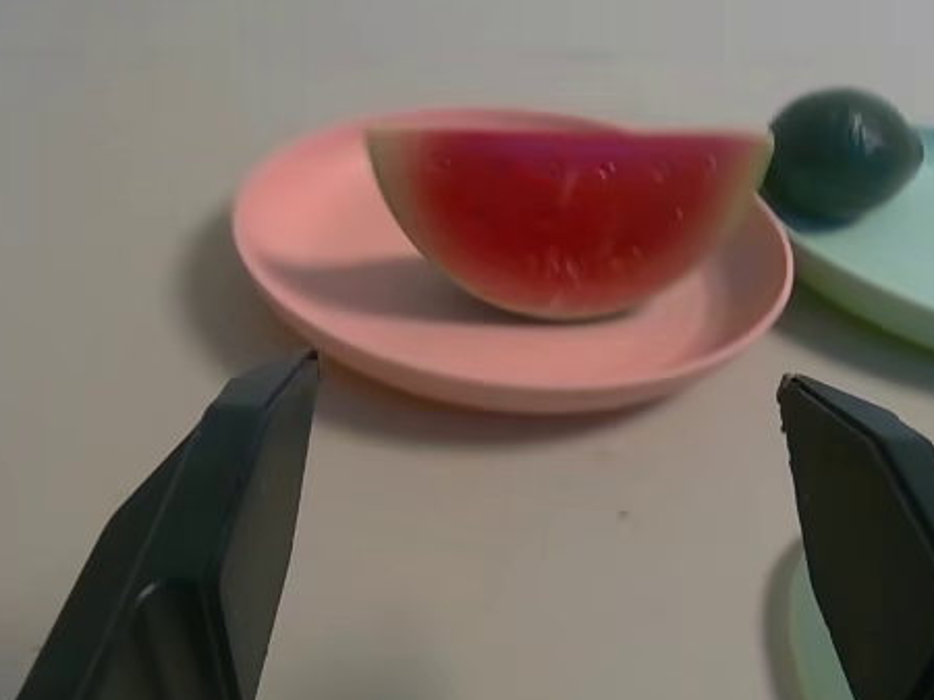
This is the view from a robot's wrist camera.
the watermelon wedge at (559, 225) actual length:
9.9 cm
